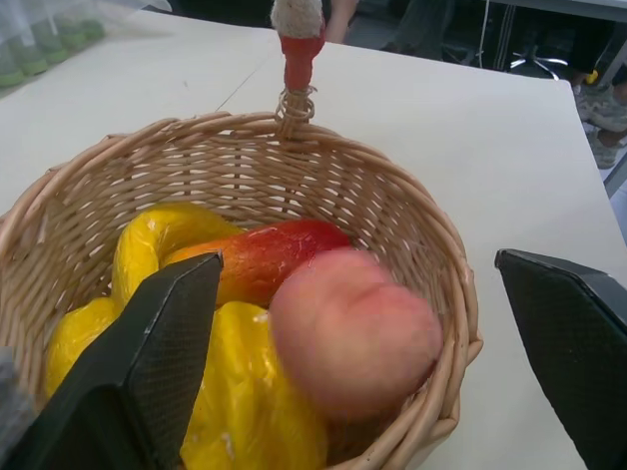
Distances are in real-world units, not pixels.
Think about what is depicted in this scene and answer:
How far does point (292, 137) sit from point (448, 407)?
158 millimetres

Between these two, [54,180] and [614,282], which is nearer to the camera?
[614,282]

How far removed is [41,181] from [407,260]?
18.3 cm

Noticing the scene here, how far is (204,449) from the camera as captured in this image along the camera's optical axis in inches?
5.63

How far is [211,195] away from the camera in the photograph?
0.242m

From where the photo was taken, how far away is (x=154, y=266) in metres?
0.187

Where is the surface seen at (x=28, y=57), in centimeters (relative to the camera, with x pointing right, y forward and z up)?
(-31.7, 43.3, 19.8)

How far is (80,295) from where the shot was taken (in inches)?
8.19

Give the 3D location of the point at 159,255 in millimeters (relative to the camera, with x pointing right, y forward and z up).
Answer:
(-79, 200, -11)

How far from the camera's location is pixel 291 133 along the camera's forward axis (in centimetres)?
21.9

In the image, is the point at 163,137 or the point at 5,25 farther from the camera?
the point at 5,25

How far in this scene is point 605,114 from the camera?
108.7 centimetres

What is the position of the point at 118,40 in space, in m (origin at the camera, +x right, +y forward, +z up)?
(-0.275, 0.550, 0.275)

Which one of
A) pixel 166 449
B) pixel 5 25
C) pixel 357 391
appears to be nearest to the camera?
pixel 166 449

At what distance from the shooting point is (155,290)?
74mm

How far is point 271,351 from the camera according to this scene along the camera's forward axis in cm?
16.4

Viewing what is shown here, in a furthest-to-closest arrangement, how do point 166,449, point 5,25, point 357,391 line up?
point 5,25 > point 357,391 > point 166,449

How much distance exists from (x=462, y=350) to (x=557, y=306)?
0.061 m

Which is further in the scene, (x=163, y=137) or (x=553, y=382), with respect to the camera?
(x=163, y=137)

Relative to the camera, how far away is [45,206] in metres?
0.176

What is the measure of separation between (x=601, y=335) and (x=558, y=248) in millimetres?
275

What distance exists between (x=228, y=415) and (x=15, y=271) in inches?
4.31

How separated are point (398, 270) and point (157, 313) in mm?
174
